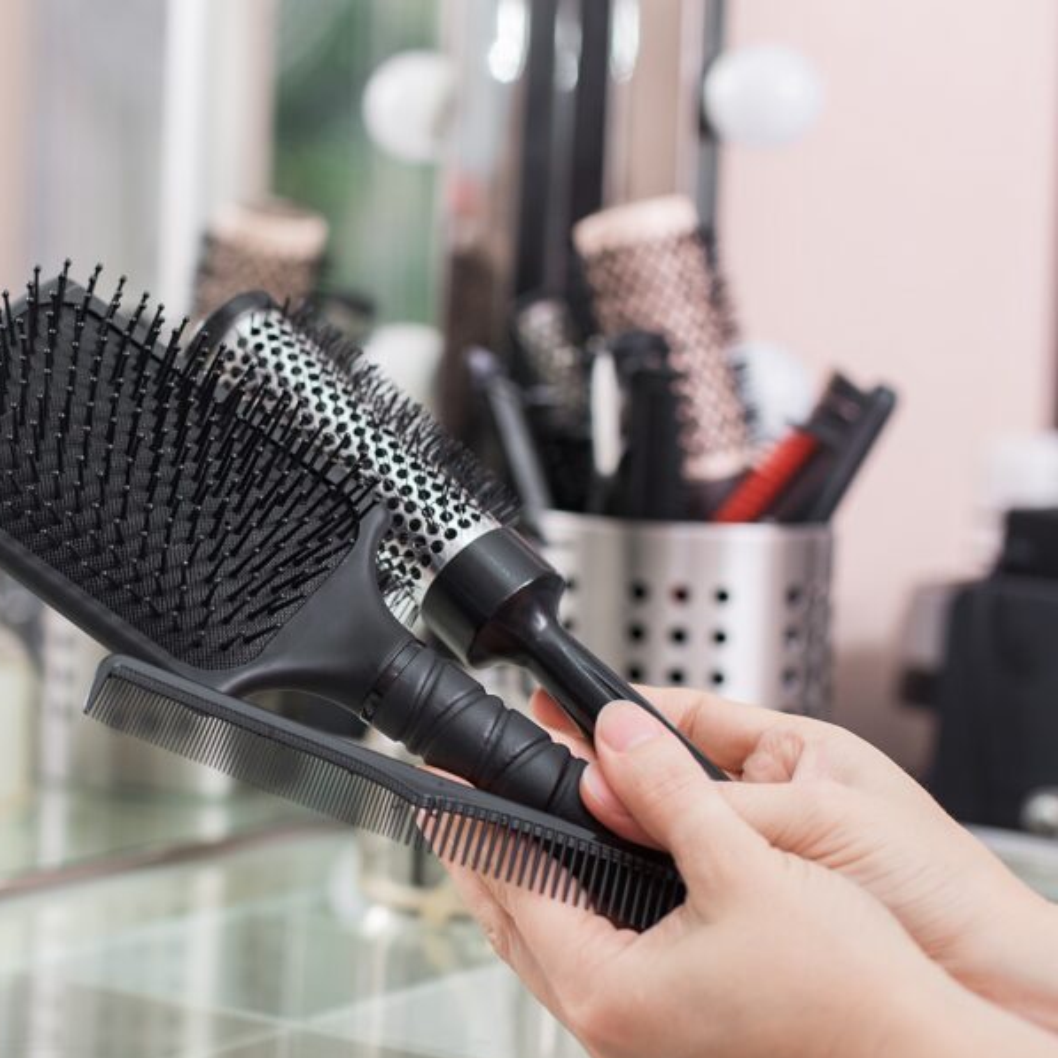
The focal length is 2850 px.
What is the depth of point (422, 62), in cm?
120.0
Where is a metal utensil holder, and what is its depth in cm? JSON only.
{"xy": [700, 603], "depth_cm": 97.6}
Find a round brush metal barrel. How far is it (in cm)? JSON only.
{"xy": [433, 511], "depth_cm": 76.1}
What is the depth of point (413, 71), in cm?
119.4
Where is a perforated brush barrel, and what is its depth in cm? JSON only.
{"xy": [369, 440], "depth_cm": 76.7}
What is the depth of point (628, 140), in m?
1.21
